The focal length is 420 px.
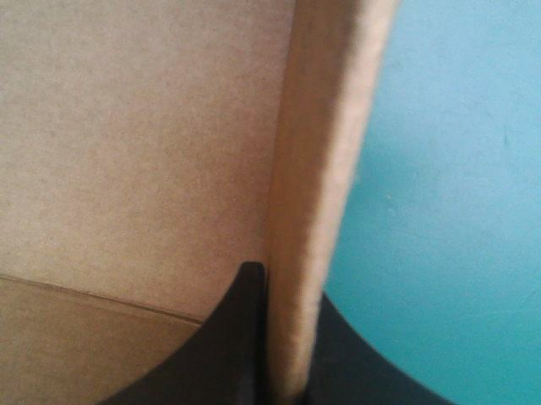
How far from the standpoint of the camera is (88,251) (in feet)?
0.565

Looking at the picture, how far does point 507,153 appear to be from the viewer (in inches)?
6.00

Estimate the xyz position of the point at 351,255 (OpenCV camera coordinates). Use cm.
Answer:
(3.3, 2.9, 16.9)

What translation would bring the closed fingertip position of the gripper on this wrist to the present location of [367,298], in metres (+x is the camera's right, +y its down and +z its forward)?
(0.039, 0.016, 0.051)

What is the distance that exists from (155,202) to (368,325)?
0.102 metres

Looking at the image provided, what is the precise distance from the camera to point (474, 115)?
150mm

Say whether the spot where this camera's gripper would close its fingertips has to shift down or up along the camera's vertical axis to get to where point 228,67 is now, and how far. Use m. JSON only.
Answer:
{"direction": "up", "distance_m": 0.073}

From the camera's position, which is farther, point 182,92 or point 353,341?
point 182,92

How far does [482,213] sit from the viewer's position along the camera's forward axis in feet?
0.524

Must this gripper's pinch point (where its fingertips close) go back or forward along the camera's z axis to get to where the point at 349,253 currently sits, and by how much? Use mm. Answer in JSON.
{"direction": "forward", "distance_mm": 46}

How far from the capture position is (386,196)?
0.529ft

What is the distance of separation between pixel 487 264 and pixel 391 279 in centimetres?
3.7

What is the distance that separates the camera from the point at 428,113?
0.151 m

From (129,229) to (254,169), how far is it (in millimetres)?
56

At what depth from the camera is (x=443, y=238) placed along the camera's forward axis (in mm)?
164

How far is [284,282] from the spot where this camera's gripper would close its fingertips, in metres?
0.021

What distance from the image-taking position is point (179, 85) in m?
0.150

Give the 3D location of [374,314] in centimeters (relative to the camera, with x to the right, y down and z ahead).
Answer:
(4.4, 5.5, 17.5)

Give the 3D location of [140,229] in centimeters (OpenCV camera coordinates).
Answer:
(-5.1, 1.8, 16.7)

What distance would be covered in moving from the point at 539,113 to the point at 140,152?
0.473 feet

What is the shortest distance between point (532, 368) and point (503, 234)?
0.063 metres

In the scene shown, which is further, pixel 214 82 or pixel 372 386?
pixel 214 82

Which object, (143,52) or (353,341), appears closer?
(353,341)

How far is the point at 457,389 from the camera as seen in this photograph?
0.596ft

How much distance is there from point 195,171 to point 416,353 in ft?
0.394
